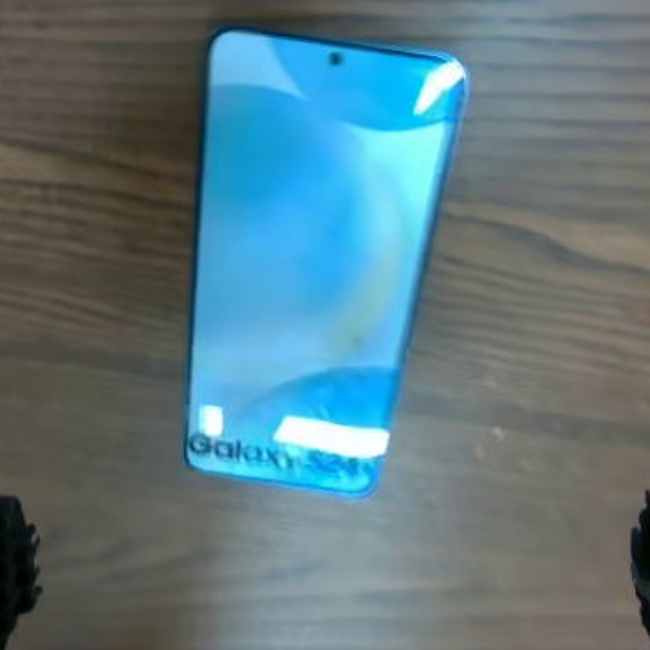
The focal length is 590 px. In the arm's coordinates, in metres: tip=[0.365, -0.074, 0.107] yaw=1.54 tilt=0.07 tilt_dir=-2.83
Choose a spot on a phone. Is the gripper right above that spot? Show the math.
Phone: pixel (333, 114)
Going straight down, the gripper lands at: (327, 307)
Offset right in the picture ≈ 0.002 m
Offset up in the picture ≈ 0.060 m
Picture right, in the arm's axes = (cos(yaw), sin(yaw)) = (cos(1.54), sin(1.54)) = (0.031, 1.000)
Picture up, in the arm's axes = (-sin(yaw), cos(yaw)) = (-1.000, 0.031)
Move = offset right * picture right + offset up * picture up = 0.002 * (0.031, 1.000) + 0.060 * (-1.000, 0.031) = (-0.060, 0.004) m
Target = tip + move = (0.365, -0.074) + (-0.060, 0.004) = (0.305, -0.070) m
Distance to move = sqrt((-0.060)^2 + 0.004^2) = 0.060 m
Lined up (within 0.02 m)? 0.060 >= 0.02, so no
